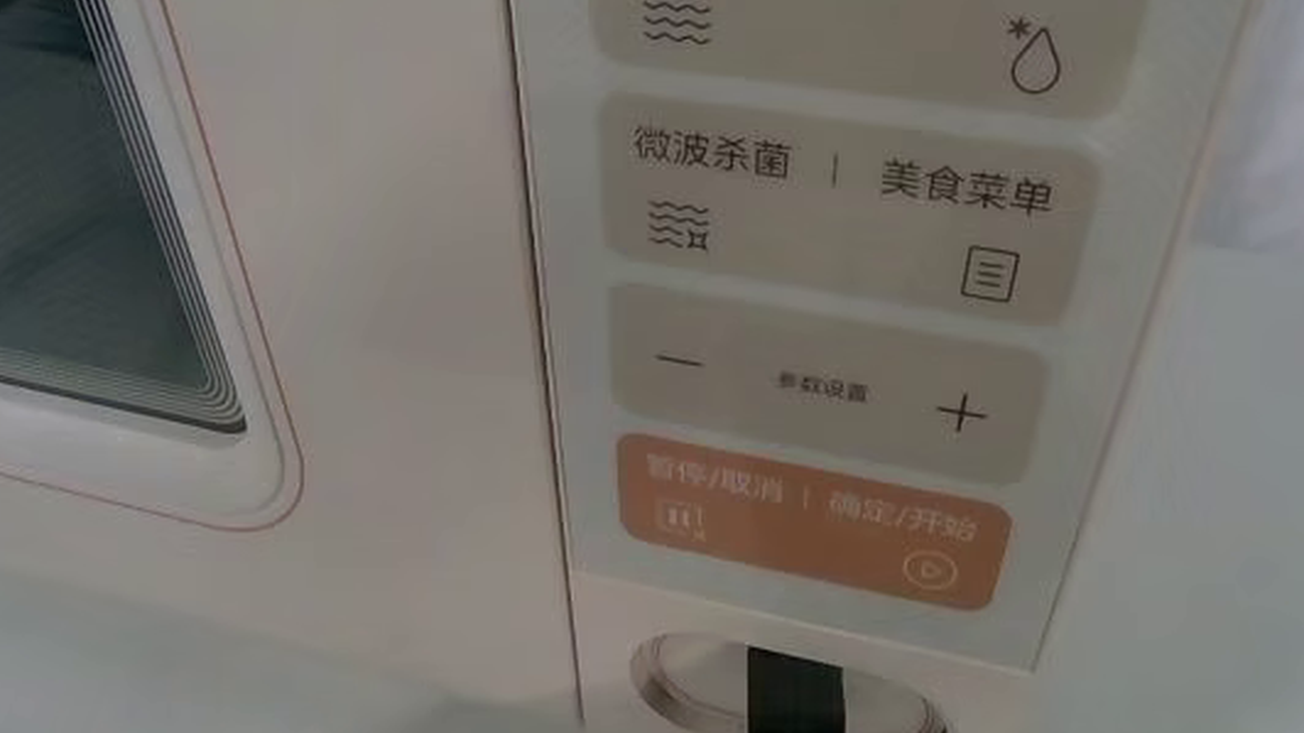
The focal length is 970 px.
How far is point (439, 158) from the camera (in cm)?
12.6
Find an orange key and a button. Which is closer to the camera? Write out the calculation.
Orange key: at (807, 523), depth ≈ 14.5 cm
Button: at (677, 675), depth ≈ 17.7 cm
Compare the depths: 14.5 < 17.7
Answer: orange key
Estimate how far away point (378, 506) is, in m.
0.172
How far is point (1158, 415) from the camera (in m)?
0.308
